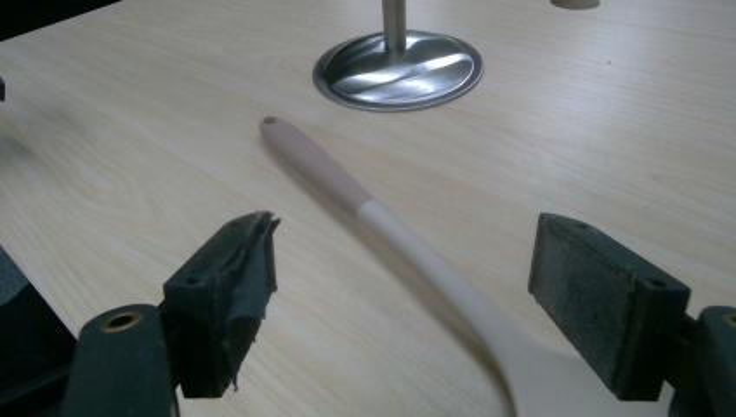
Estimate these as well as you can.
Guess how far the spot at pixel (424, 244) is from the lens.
roughly 18.9 cm
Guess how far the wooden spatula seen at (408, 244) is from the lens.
roughly 19.3 cm
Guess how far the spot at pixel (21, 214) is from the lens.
roughly 24.1 cm
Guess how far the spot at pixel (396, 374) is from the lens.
roughly 15.6 cm
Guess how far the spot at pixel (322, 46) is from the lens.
roughly 38.2 cm
